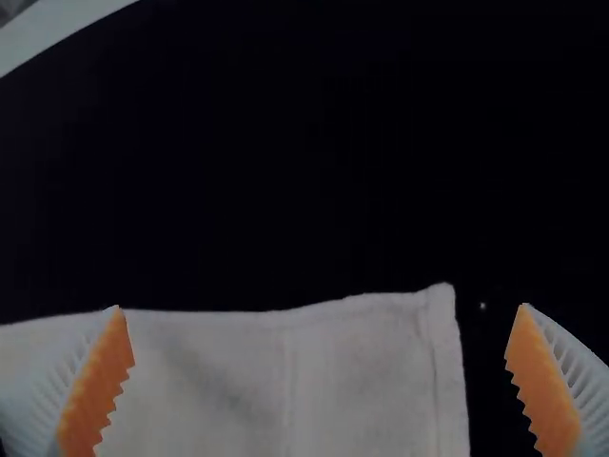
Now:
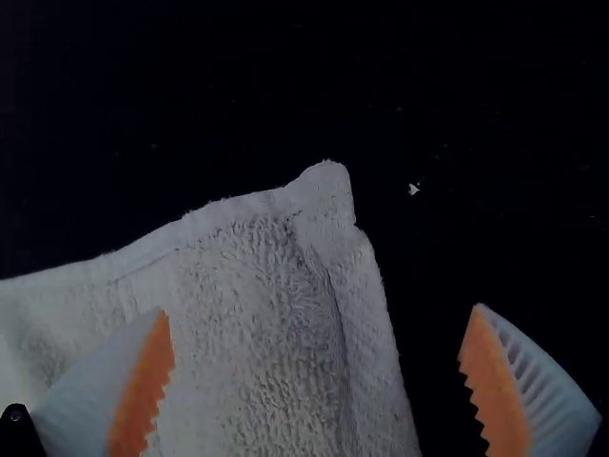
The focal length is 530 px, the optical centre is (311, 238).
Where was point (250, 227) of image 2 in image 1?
[390, 310]
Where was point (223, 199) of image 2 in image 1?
[374, 293]
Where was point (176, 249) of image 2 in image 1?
[337, 316]
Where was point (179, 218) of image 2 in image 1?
[340, 298]
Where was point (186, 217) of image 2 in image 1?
[347, 298]
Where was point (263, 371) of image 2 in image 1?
[383, 390]
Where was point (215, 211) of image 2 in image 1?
[369, 299]
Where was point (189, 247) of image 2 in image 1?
[347, 316]
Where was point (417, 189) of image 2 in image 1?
[485, 306]
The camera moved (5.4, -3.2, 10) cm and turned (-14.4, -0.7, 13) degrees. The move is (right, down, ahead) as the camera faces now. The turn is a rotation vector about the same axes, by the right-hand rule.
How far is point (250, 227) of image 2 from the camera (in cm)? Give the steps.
In image 1: (390, 310)
Lens distortion: small
Corrected for the turn = (390, 310) rotated by (14.4, 0.7, -13) degrees = (396, 157)
Shift in x = 396 - 250 = 146 px
Pixels from centre = 396 - 311 = 85 px
Depth = (focal length * move right - pixels from centre * move ahead) / shift = (530 * 5.4 - 85 * 10) / 146 = (2862 - 850) / 146 = 2012 / 146 = 13.8 cm
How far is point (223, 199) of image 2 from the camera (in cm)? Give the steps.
In image 1: (374, 293)
Lens distortion: small
Corrected for the turn = (374, 293) rotated by (14.4, 0.7, -13) degrees = (377, 144)
Shift in x = 377 - 223 = 154 px
Pixels from centre = 377 - 311 = 66 px
Depth = (focal length * move right - pixels from centre * move ahead) / shift = (530 * 5.4 - 66 * 10) / 154 = (2862 - 660) / 154 = 2202 / 154 = 14.3 cm
